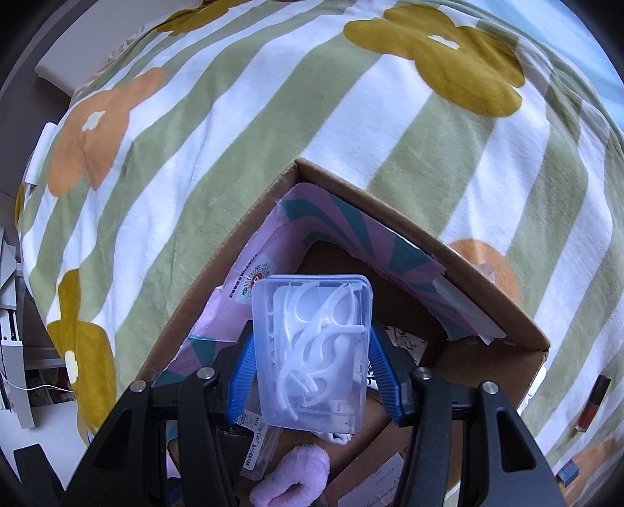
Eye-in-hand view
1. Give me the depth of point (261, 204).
approx. 0.104 meters
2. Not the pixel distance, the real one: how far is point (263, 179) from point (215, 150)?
approx. 0.070 meters
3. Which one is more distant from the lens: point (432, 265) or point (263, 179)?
point (263, 179)
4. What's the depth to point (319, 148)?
approx. 0.195 meters
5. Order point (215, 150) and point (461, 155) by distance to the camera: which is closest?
point (461, 155)
